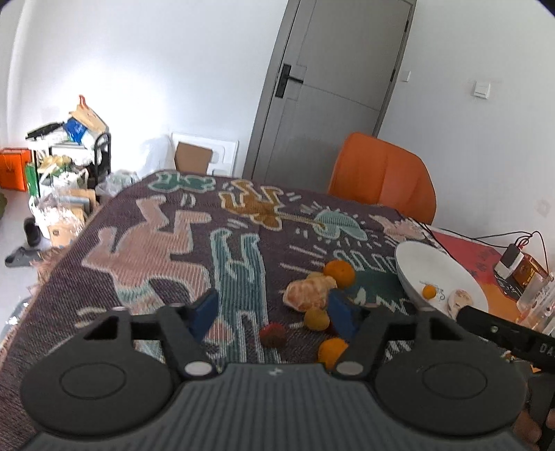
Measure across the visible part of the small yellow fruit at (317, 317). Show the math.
Real span: about 2.5 cm
Edges: (315, 331), (319, 308)
Apparent span = sqrt((319 - 315)^2 + (331 - 308)^2) = 23 px
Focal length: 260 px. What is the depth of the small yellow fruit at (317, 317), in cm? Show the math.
Depth = focal length * real span / apparent span = 260 * 2.5 / 23 = 28.3 cm
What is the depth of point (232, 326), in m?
0.24
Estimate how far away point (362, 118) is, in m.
1.65
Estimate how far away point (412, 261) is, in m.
0.41
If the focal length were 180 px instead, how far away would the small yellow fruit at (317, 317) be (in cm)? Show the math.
Depth = focal length * real span / apparent span = 180 * 2.5 / 23 = 19.6 cm
